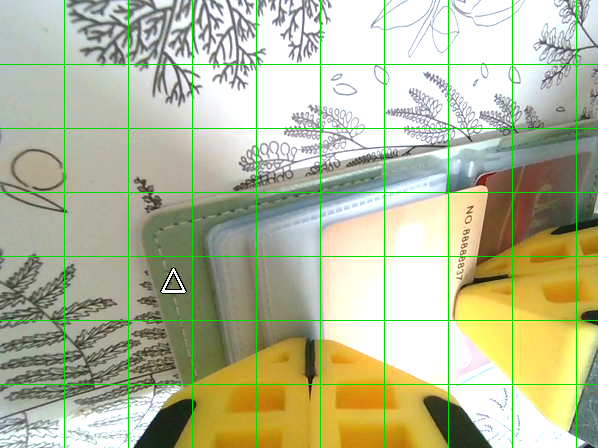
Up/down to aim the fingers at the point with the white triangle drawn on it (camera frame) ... up
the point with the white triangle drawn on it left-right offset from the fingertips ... left 0.030 m
